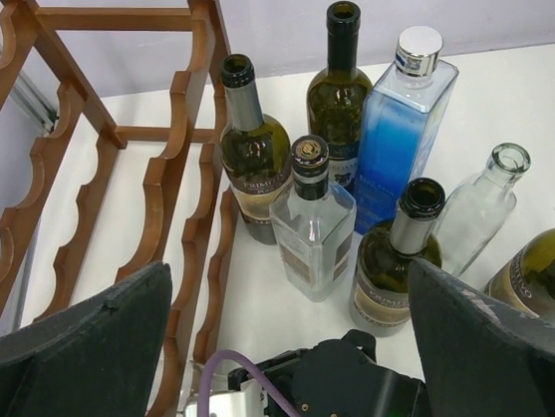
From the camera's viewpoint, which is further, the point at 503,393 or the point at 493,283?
the point at 493,283

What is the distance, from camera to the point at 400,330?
0.503 metres

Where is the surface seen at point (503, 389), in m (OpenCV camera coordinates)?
(0.043, 0.034, 0.079)

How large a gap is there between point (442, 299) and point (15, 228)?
490 mm

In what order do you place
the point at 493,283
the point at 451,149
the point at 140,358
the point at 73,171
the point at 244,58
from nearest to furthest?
1. the point at 140,358
2. the point at 244,58
3. the point at 493,283
4. the point at 451,149
5. the point at 73,171

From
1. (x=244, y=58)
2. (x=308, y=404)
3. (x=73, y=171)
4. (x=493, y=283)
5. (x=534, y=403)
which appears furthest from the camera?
(x=73, y=171)

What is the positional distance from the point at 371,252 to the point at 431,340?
0.823 ft

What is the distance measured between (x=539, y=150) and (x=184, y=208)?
53.0 cm

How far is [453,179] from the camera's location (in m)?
0.614

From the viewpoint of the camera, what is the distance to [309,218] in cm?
38.5

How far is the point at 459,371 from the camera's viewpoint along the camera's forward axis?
0.328ft

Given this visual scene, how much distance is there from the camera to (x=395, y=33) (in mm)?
700

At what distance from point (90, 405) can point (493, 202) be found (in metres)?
0.359

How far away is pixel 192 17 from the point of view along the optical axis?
17.10 inches

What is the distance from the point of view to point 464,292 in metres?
0.106

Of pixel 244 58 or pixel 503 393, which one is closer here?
pixel 503 393

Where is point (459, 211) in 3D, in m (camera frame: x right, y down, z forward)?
(0.169, 0.003, 0.391)

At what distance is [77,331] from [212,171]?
0.410 meters

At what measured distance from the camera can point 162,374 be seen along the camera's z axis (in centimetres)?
40.4

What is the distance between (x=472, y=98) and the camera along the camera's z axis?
679 millimetres

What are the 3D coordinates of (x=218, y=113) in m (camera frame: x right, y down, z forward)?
(-0.071, -0.116, 0.533)

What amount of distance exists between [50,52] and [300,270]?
1.281 ft

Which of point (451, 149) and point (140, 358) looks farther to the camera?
point (451, 149)
